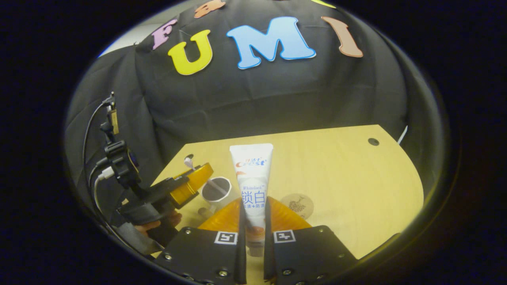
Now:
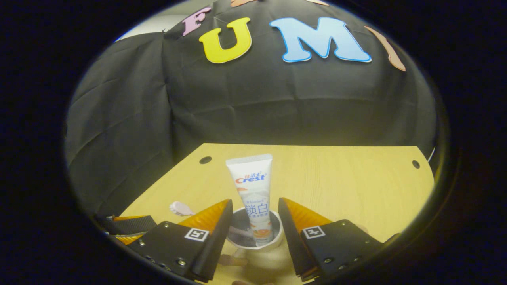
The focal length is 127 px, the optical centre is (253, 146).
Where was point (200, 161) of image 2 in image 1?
[185, 159]
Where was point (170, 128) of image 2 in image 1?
[154, 135]
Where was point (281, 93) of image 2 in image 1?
[239, 96]
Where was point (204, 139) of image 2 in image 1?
[185, 141]
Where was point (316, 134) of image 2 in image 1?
[273, 124]
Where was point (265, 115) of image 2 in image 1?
[230, 115]
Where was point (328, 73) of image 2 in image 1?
[276, 74]
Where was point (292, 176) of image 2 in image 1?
hidden
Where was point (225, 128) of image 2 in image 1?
[200, 128]
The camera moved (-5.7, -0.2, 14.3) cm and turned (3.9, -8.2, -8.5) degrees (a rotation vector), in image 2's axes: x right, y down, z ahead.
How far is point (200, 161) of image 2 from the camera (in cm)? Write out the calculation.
Same point in image 1: (185, 159)
Lens distortion: too large to triangulate
Depth by eye ≈ 49.9 cm
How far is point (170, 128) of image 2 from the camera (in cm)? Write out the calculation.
Same point in image 1: (154, 135)
Lens distortion: too large to triangulate
Depth by eye ≈ 75.5 cm
